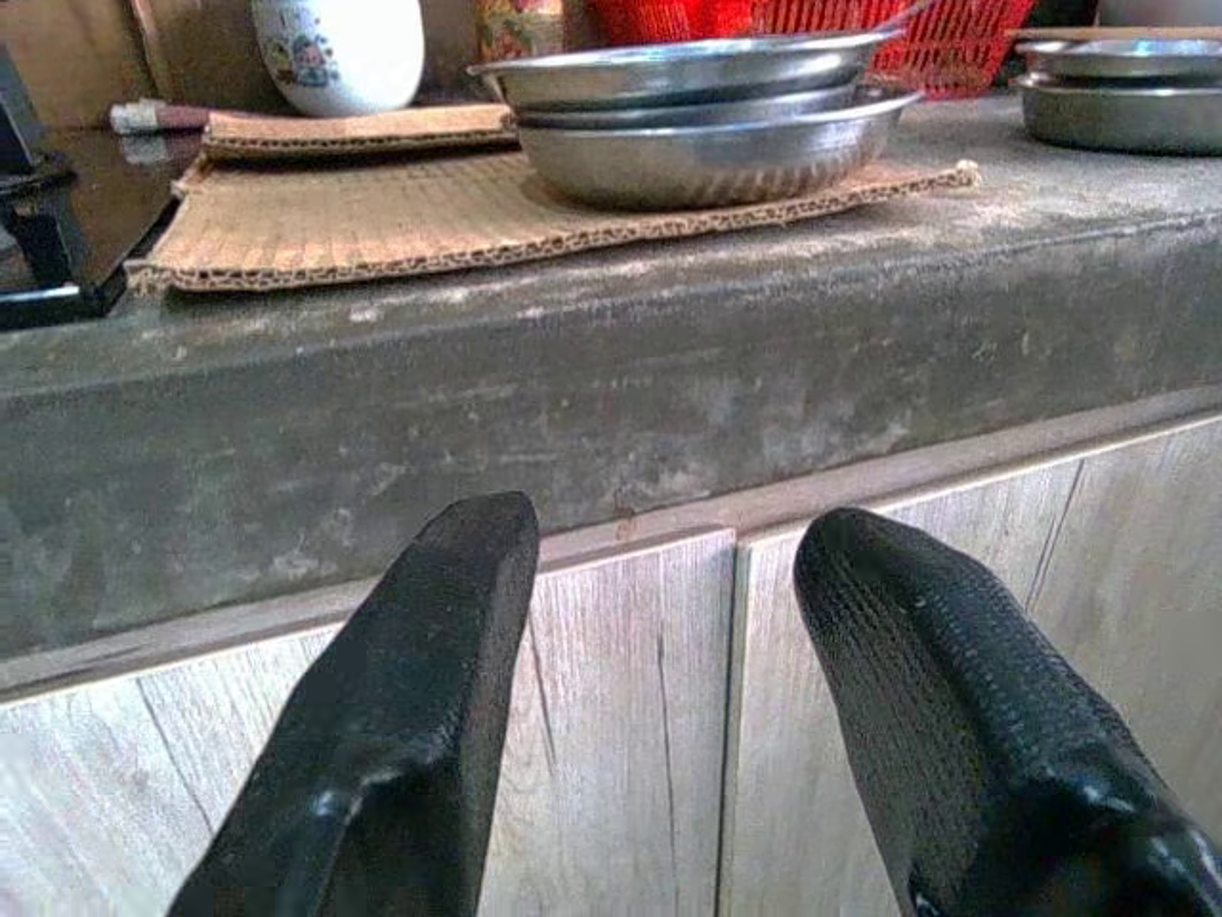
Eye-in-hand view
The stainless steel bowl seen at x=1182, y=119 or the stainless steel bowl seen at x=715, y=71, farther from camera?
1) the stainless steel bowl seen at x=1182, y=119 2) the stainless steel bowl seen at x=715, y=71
1)
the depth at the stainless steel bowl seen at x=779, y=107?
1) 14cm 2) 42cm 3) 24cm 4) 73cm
3)
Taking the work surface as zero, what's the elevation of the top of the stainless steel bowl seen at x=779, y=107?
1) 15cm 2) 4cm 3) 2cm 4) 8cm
2)
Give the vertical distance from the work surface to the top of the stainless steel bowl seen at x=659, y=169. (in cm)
4cm
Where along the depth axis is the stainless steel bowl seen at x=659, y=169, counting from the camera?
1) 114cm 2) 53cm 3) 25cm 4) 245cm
3)
